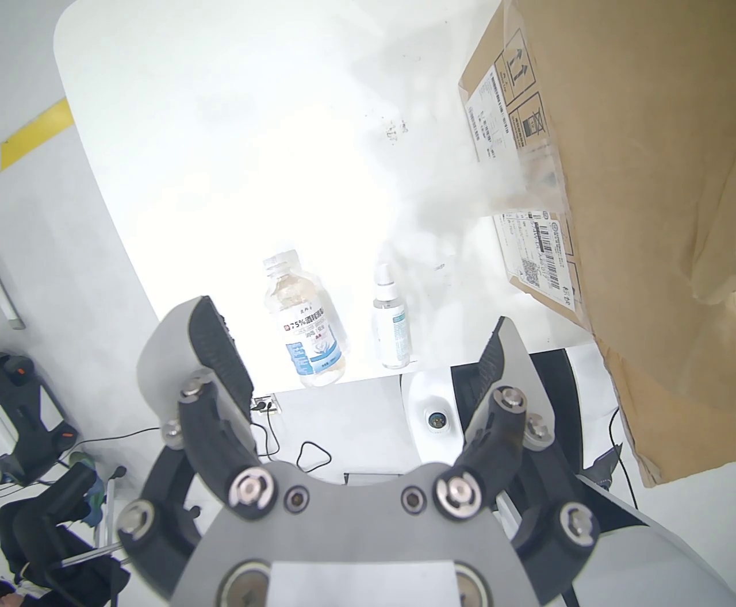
Looking at this photo, what's the depth of the spot at pixel (123, 252)? A rough figure will do.

About 110 centimeters.

Looking at this photo, what's the depth of the spot at pixel (98, 72)? A rough figure will do.

About 31 centimeters.

Looking at this photo, what's the depth of the spot at pixel (351, 338)? A rough figure will do.

About 40 centimeters.

Looking at this photo, what's the depth of the spot at pixel (384, 326)? A rough figure will do.

About 35 centimeters.

